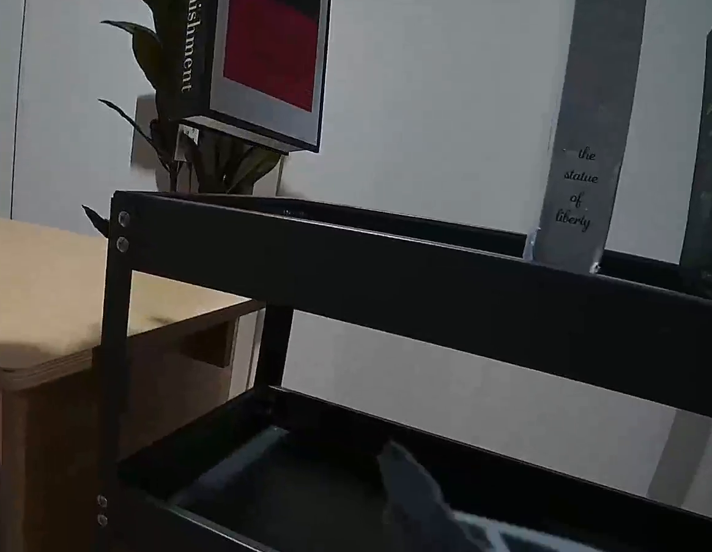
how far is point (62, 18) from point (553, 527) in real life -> That's roughly 2.50 metres.
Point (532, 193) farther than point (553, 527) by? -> About 1.17 metres further away.
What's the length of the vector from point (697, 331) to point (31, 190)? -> Looks like 2.62 metres.
